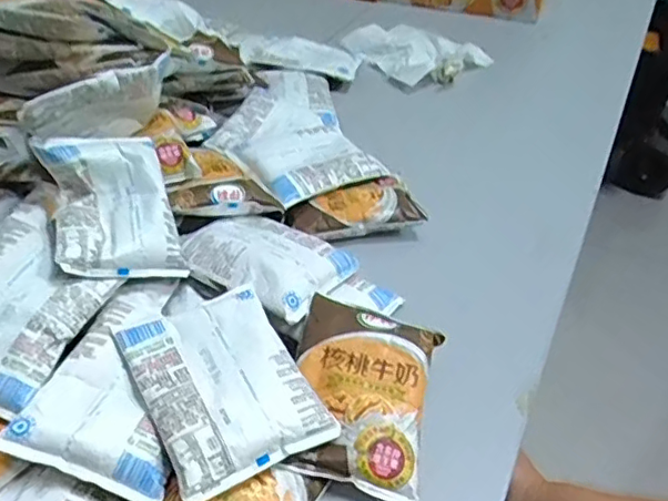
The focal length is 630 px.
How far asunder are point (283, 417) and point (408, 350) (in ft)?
0.325

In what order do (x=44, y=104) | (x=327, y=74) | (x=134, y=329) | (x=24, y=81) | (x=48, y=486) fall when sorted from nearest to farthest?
(x=48, y=486) < (x=134, y=329) < (x=44, y=104) < (x=24, y=81) < (x=327, y=74)

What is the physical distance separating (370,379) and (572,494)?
7.41 inches

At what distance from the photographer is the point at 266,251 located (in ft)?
1.550

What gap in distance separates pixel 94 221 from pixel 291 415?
0.200m

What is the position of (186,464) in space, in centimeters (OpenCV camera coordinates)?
(-8.1, 11.9, 34.8)

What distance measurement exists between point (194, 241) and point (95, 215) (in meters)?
0.074

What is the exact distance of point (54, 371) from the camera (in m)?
0.390

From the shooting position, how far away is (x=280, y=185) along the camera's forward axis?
0.560m

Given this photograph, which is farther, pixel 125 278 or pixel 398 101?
pixel 398 101

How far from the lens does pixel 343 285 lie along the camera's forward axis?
0.484 m

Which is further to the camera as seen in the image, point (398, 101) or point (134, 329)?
point (398, 101)

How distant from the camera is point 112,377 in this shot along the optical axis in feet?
1.281

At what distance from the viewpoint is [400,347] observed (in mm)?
422

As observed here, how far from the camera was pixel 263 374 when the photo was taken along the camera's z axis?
1.267 ft

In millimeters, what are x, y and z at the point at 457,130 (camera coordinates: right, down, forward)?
(159, -154, 808)

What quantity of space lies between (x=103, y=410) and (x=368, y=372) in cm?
16.4

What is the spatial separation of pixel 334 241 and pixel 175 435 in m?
0.240

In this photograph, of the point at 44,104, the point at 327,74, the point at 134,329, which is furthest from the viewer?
the point at 327,74

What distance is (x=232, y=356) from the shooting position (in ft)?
1.294

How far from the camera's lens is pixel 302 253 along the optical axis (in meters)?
0.481

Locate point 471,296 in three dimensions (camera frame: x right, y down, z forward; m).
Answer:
(0.191, 0.064, 0.876)

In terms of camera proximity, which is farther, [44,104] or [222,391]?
[44,104]
